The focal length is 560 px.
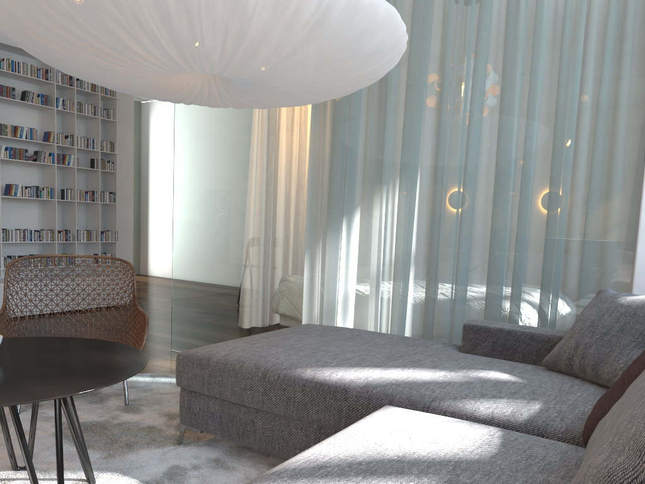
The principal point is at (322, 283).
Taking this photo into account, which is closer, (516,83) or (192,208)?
(516,83)

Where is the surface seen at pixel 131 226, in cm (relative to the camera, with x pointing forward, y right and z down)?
(628, -216, -65)

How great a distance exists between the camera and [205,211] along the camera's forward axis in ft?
12.3

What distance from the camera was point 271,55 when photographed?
5.68ft

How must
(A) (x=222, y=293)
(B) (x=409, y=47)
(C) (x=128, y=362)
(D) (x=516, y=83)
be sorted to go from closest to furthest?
(C) (x=128, y=362), (D) (x=516, y=83), (B) (x=409, y=47), (A) (x=222, y=293)

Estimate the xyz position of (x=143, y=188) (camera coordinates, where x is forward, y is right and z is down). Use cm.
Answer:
(899, -288, -155)

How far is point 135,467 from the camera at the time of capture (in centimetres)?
210

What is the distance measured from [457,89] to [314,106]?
853mm

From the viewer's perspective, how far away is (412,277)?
2.95 meters

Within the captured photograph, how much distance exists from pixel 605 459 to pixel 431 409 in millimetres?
950

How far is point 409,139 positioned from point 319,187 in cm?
60

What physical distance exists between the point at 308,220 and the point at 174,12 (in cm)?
185

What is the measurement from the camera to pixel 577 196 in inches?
98.0

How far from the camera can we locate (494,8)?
263cm

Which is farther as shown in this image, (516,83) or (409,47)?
(409,47)

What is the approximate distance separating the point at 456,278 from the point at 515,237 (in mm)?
350

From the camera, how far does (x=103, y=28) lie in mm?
1602

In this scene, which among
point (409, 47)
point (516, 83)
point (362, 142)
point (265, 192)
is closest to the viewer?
point (516, 83)

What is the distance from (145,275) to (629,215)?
7.93m

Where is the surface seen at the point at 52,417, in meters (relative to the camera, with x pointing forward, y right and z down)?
(2.58, -1.25, 0.62)

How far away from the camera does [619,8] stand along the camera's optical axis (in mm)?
2351

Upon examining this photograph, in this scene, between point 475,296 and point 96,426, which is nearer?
point 96,426

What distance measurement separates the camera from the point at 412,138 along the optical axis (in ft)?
9.51
